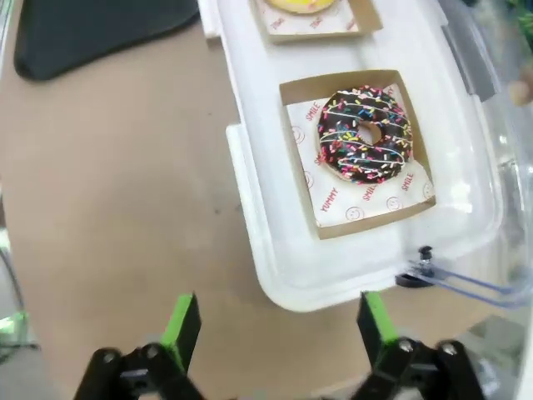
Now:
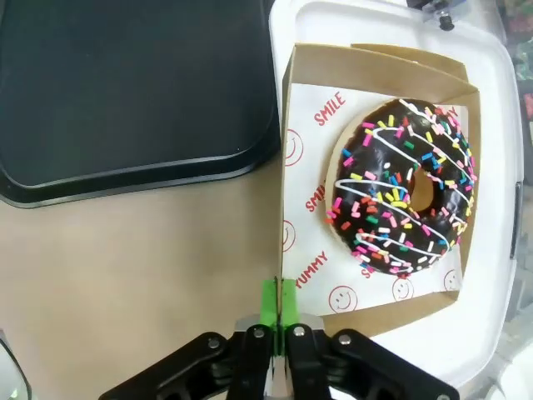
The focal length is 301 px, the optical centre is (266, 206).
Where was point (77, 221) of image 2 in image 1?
[71, 79]
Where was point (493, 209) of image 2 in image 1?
[428, 52]
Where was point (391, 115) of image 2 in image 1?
moved
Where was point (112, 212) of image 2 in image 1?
[93, 68]
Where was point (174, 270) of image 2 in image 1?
[130, 97]
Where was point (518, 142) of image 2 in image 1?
out of view
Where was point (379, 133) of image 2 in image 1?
moved
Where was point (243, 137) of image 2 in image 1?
[179, 10]
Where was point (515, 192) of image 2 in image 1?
[446, 34]
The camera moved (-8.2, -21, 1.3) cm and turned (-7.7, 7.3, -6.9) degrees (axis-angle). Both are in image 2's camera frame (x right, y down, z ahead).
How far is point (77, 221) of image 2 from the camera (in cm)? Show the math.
In image 1: (71, 79)
Lens distortion: too large to triangulate
Estimated depth ≈ 19.8 cm
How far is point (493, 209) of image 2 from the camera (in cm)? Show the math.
In image 1: (428, 52)
Lens distortion: too large to triangulate
Estimated depth ≈ 28.4 cm
